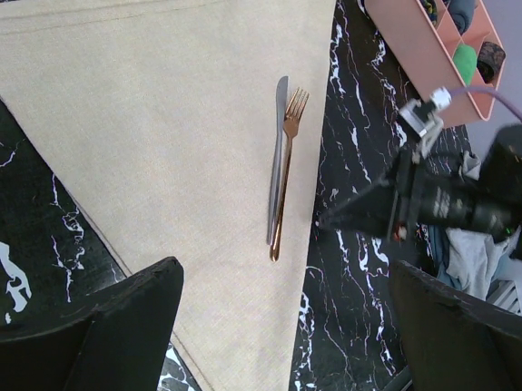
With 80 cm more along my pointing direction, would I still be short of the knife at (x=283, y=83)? Nope
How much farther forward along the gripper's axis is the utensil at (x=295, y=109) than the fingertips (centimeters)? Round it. 32 cm from the fingertips.
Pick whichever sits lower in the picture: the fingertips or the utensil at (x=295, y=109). In the picture, the fingertips appear lower than the utensil at (x=295, y=109).
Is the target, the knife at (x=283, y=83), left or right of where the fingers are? For the knife at (x=283, y=83), it's left.
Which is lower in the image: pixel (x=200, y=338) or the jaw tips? In the image, pixel (x=200, y=338) appears lower than the jaw tips.
